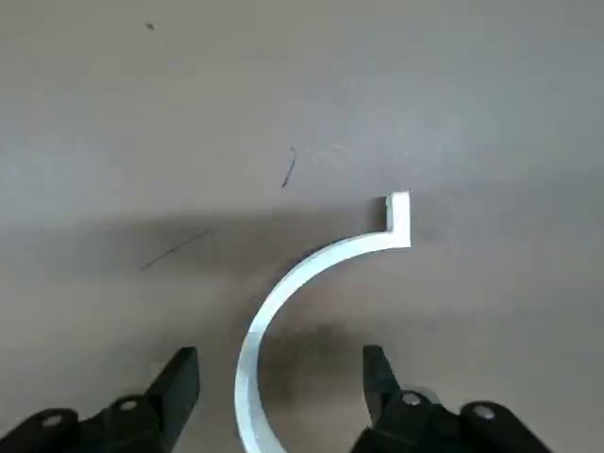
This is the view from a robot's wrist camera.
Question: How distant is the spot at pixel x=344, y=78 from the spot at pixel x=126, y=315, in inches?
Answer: approx 6.5 inches

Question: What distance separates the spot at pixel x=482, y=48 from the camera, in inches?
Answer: Estimated at 6.9 inches.

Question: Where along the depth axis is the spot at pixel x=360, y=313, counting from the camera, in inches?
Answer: Depth: 7.4 inches.

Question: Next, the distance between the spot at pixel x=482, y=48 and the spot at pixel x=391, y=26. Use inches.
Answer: ~1.8 inches

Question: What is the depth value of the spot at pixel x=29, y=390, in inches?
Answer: Maybe 7.7 inches.

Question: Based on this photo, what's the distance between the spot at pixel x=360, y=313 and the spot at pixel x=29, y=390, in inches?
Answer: Around 7.2 inches.

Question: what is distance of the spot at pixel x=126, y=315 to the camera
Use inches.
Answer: That's 7.5 inches.

